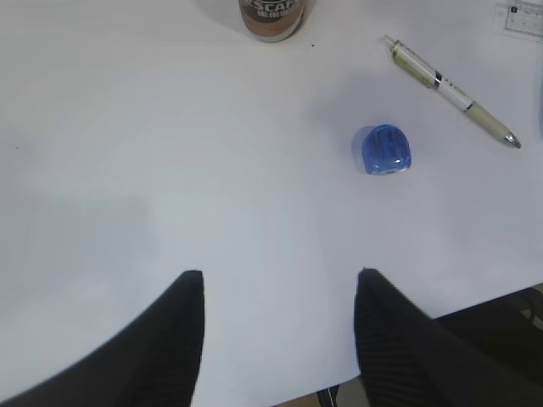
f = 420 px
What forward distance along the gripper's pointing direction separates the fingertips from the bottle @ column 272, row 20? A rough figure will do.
26cm from the fingertips.
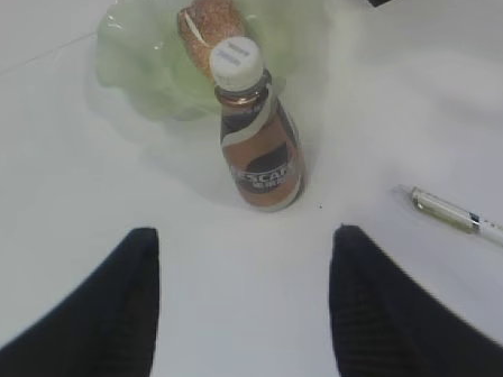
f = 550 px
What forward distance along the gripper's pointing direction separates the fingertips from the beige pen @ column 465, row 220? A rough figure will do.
25cm from the fingertips.
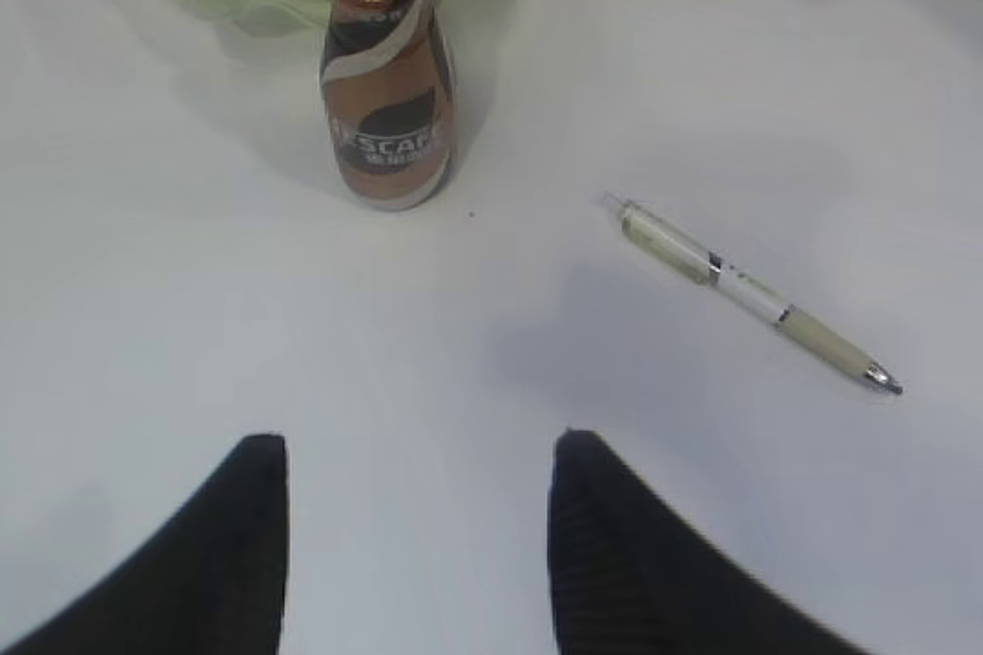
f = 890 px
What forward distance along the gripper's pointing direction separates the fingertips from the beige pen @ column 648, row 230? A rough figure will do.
28cm from the fingertips.
